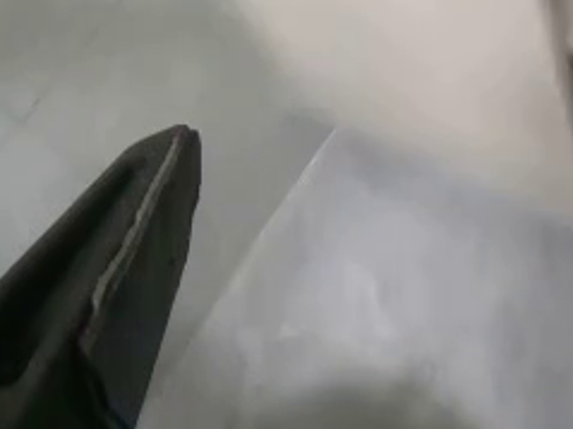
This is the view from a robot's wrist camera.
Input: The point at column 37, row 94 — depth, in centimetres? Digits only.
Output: 75.4
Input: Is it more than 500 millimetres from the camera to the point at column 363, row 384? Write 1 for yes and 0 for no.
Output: 1
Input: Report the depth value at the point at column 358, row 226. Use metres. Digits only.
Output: 1.019
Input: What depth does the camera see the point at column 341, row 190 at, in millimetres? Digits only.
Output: 1051
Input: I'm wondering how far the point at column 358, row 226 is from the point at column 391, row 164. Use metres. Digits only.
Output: 0.094
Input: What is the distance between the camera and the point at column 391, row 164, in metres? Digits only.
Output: 1.032
